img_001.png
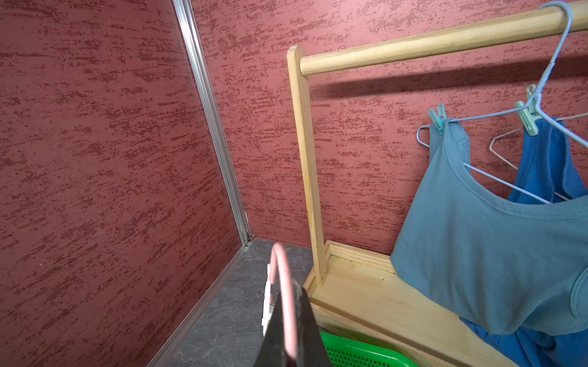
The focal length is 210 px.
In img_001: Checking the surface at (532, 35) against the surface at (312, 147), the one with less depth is the surface at (532, 35).
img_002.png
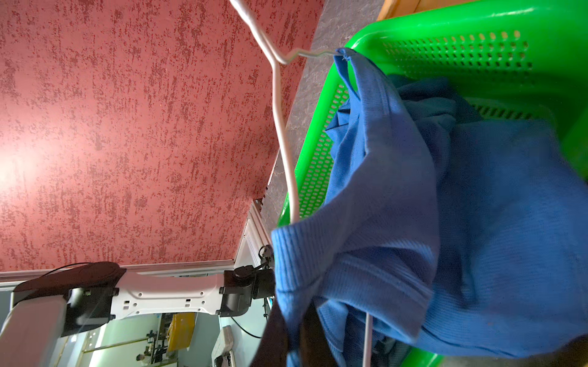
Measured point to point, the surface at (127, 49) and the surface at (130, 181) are 31.8 centimeters apart.
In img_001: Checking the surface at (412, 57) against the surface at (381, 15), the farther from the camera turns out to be the surface at (381, 15).
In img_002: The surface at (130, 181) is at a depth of 59.1 centimeters.
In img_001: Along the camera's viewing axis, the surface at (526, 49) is 36.4 centimeters out.
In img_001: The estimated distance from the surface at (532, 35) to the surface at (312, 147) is 33.4 centimeters.
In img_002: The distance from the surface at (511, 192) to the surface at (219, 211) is 74.2 centimeters.
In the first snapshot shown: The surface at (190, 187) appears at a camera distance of 63.6 centimeters.
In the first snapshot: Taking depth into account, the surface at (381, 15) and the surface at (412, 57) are 18.9 centimeters apart.
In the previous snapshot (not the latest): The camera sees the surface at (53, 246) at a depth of 37.7 centimeters.
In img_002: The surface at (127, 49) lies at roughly 47.0 centimeters from the camera.
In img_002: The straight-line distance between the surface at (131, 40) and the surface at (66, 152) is 30.4 centimeters.
